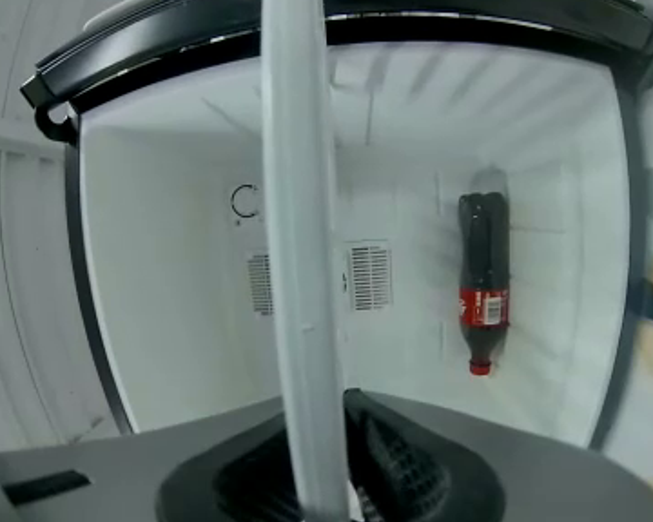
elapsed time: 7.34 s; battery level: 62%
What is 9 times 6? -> It's 54.
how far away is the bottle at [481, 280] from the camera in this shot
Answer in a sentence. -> The estimated depth of the bottle at [481, 280] from the camera is 29.8 cm.
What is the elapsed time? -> The elapsed time is 7.34 s.
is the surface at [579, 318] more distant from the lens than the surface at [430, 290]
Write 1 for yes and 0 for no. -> 0
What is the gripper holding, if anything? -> The gripper doesn't appear to be holding anything.
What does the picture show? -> A dark bottle with a red label and red cap lies in a white, box-like interior with vents, seen past a pale vertical bar and dark gripper parts.
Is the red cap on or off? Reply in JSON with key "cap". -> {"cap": "on"}
